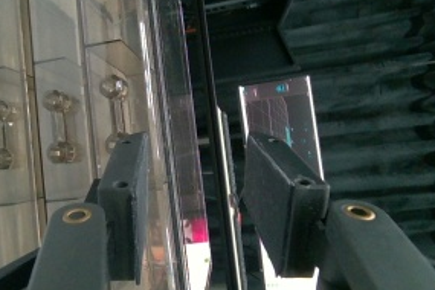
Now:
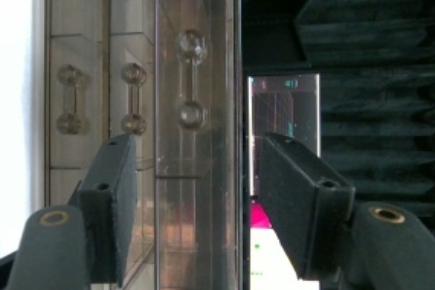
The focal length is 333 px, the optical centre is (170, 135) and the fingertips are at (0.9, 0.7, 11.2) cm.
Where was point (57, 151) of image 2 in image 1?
out of view
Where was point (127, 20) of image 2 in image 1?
[49, 46]
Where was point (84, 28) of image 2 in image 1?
[7, 59]
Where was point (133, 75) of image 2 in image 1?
[55, 102]
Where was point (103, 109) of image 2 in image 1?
[32, 140]
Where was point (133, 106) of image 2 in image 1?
[58, 133]
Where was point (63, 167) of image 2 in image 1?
out of view
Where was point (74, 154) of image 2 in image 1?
[6, 190]
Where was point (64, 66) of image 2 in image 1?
out of view
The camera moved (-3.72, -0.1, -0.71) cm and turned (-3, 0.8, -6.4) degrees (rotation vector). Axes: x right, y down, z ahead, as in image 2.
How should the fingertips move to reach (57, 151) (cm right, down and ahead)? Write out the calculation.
Match in image 1: out of view, so can't triangulate
Estimated depth ≈ 17.9 cm
Right of the camera = (x - centre x) * depth / focal length = (57 - 170) * 17.9 / 333 = -6.1 cm
Down from the camera = (y - centre y) * depth / focal length = (151 - 135) * 17.9 / 333 = 0.9 cm
From the fingertips = (right, down, depth) - fingertips = (-6.1, 0.9, 17.9) - (0.9, 0.7, 11.2) = (-7.0, 0.2, 6.7) cm
Between the fingers? no
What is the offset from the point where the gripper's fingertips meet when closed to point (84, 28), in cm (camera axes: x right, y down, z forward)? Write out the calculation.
Match in image 1: (7, 59)
Lens distortion: small
With the camera's turn undone = (7, 59) rotated by (3, -0.8, 6.4) degrees = (9, 21)
Parallax in x = 9 - 84 = -75 px
Pixels from centre = 9 - 170 = -161 px
Depth = (focal length * move right - pixels from centre * move ahead) / parallax = (333 * (-3.72) - (-161) * (-0.71)) / (-75) = (-1238.76 - 114.31) / (-75) = -1353.07 / (-75) = 18.0 cm
Right of the camera = (x - centre x) * depth / focal length = (84 - 170) * 18.0 / 333 = -4.6 cm
Down from the camera = (y - centre y) * depth / focal length = (28 - 135) * 18.0 / 333 = -5.8 cm
From the fingertips = (right, down, depth) - fingertips = (-4.6, -5.8, 18.0) - (0.9, 0.7, 11.2) = (-5.5, -6.5, 6.8) cm
Between the fingers? no
